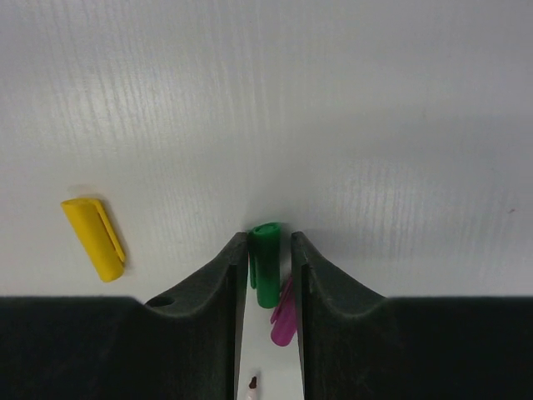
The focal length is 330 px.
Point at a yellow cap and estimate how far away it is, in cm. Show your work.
Position in the image: (86, 214)
Edges: (78, 198), (119, 276)
Size in pixels = √((119 - 78)² + (276 - 198)²) = 88 px
Actual size ≈ 4.1 cm
Depth = focal length × actual size / size in pixels = 330 × 4.1 / 88 = 15.4 cm
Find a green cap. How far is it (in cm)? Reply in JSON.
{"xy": [265, 237], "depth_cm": 13.9}
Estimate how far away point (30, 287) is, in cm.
16.8
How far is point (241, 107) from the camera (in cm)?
13.0
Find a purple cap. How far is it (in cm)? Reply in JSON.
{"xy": [284, 317], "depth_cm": 15.8}
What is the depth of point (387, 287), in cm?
15.8
